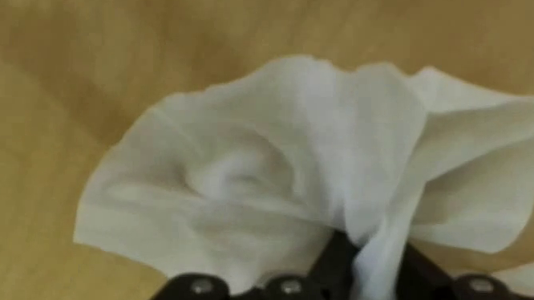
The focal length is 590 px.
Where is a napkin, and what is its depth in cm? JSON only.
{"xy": [256, 165], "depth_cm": 15.0}
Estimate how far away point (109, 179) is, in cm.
15.7
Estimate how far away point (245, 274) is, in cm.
16.3
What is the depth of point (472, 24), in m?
0.136
